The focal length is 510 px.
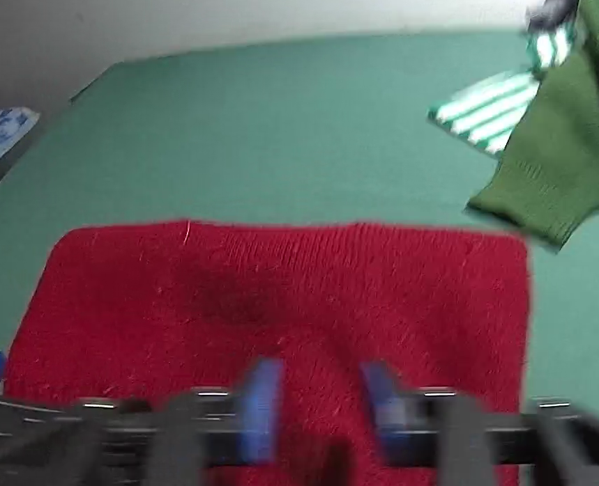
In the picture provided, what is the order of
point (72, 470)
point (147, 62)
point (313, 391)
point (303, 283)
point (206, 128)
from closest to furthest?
point (72, 470) < point (313, 391) < point (303, 283) < point (206, 128) < point (147, 62)

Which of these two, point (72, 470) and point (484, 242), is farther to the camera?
point (484, 242)

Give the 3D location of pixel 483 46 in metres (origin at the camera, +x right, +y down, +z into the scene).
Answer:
(0.182, -0.196, 0.470)

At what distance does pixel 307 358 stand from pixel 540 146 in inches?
8.64

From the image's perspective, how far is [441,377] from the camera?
0.637 ft

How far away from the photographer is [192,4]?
1.863ft

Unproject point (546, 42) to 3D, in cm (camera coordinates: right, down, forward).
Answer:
(21.0, -17.2, 38.7)

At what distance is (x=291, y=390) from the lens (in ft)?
0.669

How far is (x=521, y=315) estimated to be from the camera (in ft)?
0.664

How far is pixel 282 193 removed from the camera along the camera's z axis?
0.360 m

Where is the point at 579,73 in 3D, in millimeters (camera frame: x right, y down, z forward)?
(200, -123, 322)

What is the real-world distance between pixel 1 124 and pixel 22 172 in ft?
0.696

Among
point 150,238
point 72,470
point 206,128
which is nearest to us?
point 72,470

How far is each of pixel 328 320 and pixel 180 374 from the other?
0.228 feet

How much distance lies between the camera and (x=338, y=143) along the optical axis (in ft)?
1.284

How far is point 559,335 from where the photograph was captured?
23.3cm

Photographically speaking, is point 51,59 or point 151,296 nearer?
point 151,296

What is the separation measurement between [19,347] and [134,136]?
0.921 ft

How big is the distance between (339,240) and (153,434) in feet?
0.572

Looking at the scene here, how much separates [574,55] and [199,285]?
31.3 cm

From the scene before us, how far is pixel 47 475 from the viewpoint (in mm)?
63

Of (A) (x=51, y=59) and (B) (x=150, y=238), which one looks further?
(A) (x=51, y=59)

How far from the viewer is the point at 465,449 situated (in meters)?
0.072
